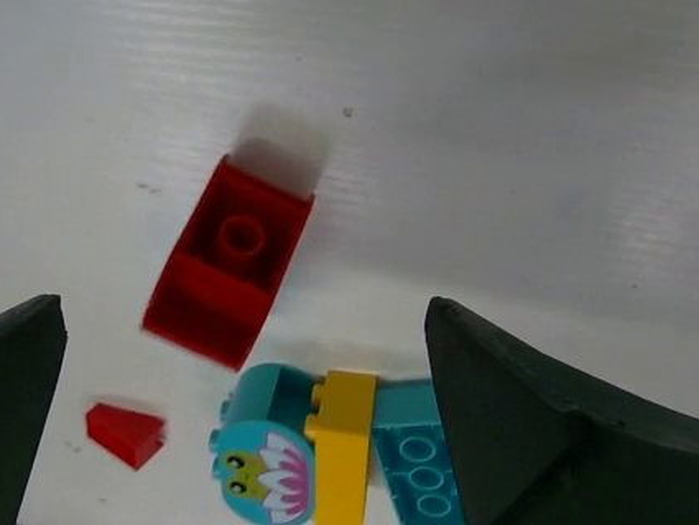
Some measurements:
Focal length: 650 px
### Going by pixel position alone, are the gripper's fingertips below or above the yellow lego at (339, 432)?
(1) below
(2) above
2

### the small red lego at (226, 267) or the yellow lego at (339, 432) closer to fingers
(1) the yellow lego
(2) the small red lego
2

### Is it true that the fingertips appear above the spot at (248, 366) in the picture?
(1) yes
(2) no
1

